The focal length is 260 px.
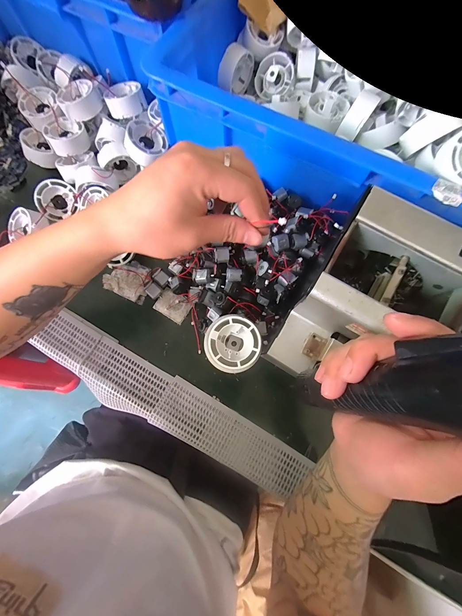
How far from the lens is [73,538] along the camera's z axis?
246mm

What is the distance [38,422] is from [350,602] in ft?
4.01

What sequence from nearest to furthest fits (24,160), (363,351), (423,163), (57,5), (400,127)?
1. (363,351)
2. (423,163)
3. (400,127)
4. (57,5)
5. (24,160)

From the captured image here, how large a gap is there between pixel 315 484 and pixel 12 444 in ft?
4.12

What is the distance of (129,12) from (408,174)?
35.4 centimetres

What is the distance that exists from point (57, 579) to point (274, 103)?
0.53 m

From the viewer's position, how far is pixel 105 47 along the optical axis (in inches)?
14.15

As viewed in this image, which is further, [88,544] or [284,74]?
[284,74]

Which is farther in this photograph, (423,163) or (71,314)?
(71,314)

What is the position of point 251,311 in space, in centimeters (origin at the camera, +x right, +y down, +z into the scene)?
(2.7, 0.4, 33.8)

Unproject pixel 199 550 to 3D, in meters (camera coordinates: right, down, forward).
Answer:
(-0.040, 0.309, 0.326)

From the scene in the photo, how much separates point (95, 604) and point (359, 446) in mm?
248

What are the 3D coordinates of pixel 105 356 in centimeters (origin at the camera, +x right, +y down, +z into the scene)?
(-17.0, 6.5, 34.6)

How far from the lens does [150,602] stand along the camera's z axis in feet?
0.76

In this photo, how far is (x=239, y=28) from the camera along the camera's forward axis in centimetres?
36.2

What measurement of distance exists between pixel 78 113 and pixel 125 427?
470 mm

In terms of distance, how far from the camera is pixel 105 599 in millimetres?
215

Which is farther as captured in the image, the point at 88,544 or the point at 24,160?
the point at 24,160

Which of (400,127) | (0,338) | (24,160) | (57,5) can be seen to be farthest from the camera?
(24,160)

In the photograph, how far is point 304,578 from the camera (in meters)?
0.24

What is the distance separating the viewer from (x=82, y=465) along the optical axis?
1.207 feet

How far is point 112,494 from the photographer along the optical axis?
30.8 centimetres

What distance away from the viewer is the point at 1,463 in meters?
0.97
